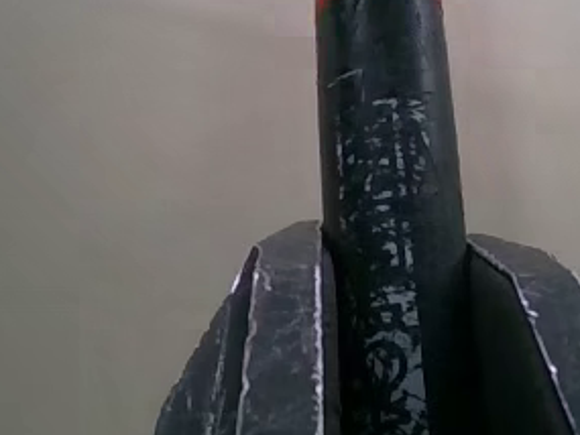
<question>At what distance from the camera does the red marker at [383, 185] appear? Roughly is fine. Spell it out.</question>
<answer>Nine centimetres.</answer>
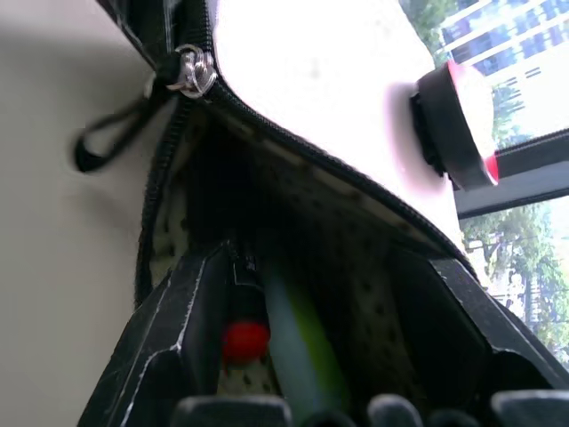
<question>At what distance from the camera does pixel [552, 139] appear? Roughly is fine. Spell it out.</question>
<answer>Seventy-nine centimetres.</answer>
